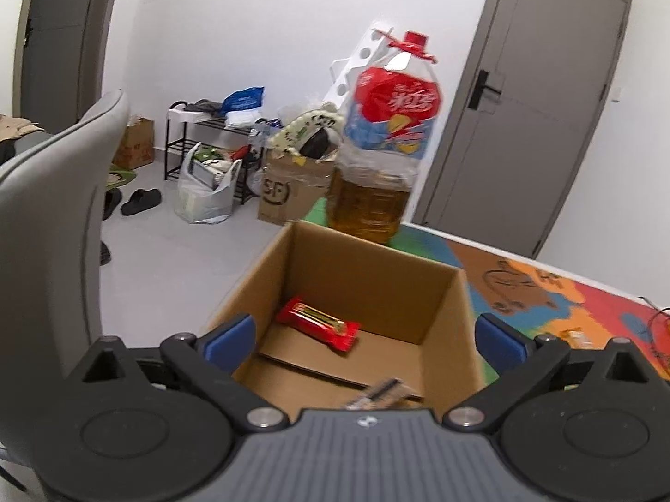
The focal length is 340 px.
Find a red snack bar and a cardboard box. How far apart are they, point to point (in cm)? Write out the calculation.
Red snack bar: at (335, 331), depth ≈ 28.3 cm
Cardboard box: at (411, 307), depth ≈ 30.2 cm
Gap across the image ≈ 6.9 cm
Depth gap = 30.2 − 28.3 = 1.9 cm
Distance = √(gap across the image² + depth gap²) = √(6.9² + 1.9²) = 7.2 cm
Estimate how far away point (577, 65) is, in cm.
149.5
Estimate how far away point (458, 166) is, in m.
1.869
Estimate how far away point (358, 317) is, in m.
0.314
